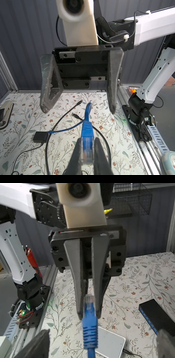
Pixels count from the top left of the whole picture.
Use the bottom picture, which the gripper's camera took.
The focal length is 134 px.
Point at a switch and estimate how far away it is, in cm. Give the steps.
Position in the image: (160, 319)
Edge pixels: (151, 328), (167, 314)
Apparent span = √((167 − 151)² + (328 − 314)²) = 21 px
Actual span ≈ 7.2 cm
Distance = focal length × actual span / apparent span = 134 × 7.2 / 21 = 45.9 cm
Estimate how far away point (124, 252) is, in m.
0.193
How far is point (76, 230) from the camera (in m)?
0.174
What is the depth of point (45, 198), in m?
0.248
